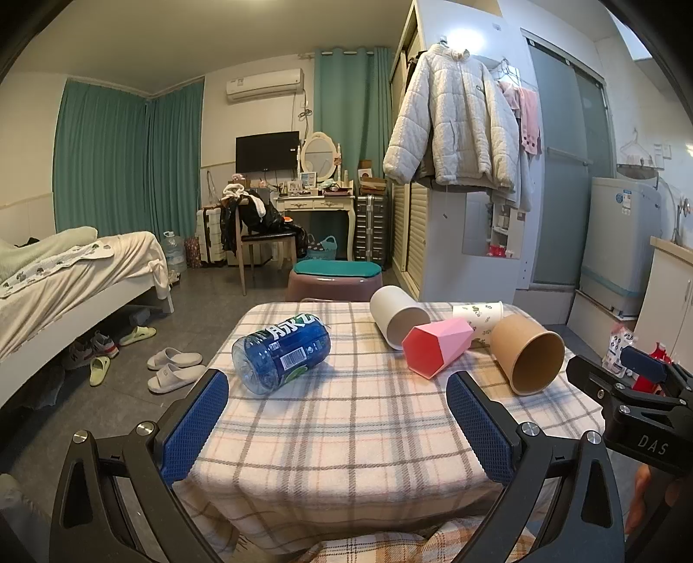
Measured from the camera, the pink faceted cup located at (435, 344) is 29.5 cm away.
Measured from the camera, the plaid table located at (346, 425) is 24.9 cm away.
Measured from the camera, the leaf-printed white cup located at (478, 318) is 35.6 cm away.
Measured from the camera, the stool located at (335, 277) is 85.8 cm away.
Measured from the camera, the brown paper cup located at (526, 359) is 30.3 cm away.
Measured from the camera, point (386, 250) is 253.4 cm away.
